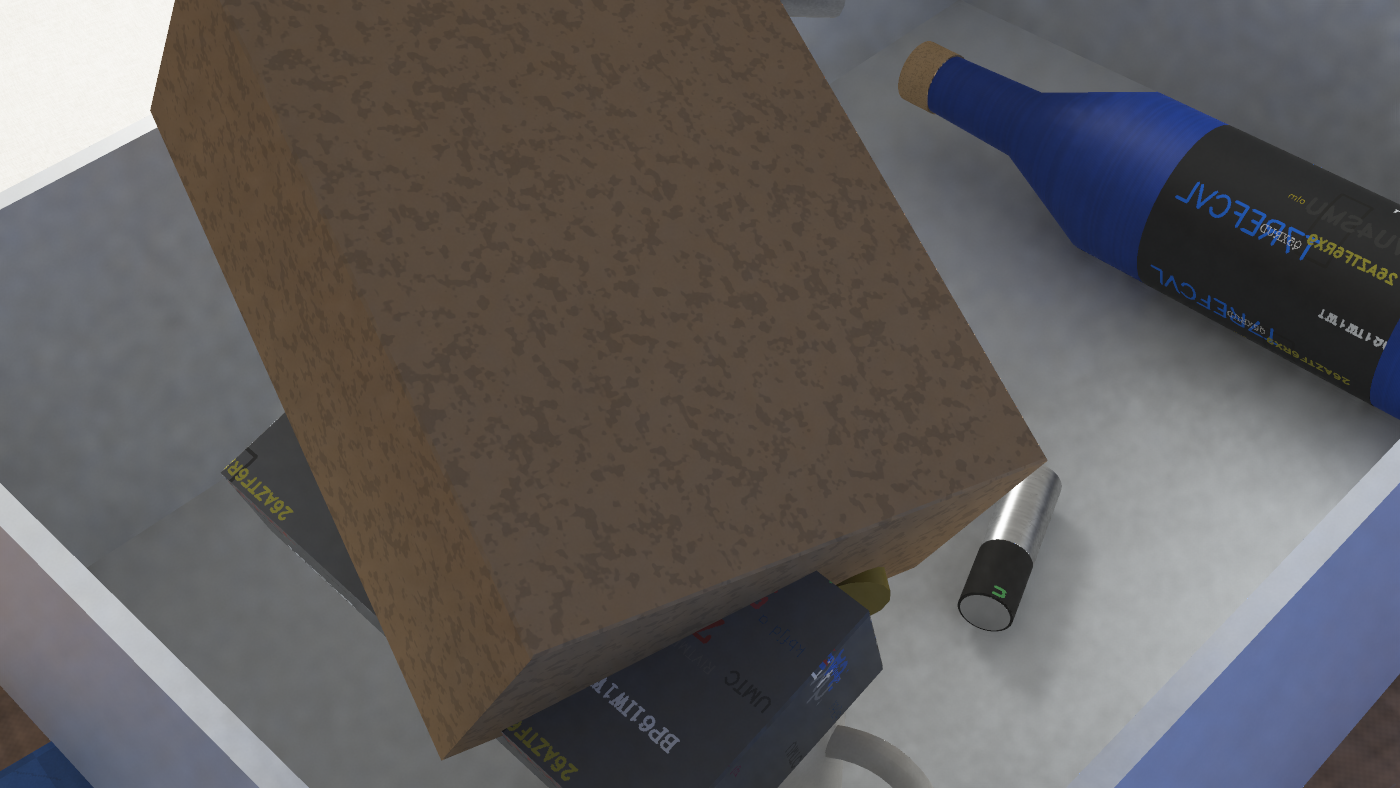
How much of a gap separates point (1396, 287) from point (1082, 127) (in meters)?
0.151

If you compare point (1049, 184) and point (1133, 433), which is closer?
point (1133, 433)

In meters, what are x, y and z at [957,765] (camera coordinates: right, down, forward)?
(0.089, 0.129, 0.620)

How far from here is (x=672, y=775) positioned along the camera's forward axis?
0.451m

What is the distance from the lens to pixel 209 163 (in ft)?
1.610

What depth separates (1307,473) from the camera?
711 mm

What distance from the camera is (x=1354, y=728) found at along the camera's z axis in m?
0.629

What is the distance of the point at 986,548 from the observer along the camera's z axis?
66.4cm

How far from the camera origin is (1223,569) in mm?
678

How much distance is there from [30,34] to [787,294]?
2074 mm

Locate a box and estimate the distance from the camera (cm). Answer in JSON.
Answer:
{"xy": [577, 321], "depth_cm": 44.9}

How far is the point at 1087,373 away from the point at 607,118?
33.6 centimetres

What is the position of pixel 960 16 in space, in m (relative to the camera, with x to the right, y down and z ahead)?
(0.138, -0.201, 0.948)

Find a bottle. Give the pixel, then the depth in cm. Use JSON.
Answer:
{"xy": [1198, 214], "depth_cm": 73.0}

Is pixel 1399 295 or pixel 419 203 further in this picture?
pixel 1399 295

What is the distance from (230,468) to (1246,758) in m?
0.308

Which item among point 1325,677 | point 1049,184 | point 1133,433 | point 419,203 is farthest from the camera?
point 1049,184

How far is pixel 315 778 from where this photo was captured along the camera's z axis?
623 millimetres

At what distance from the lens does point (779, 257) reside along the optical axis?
48.5 cm
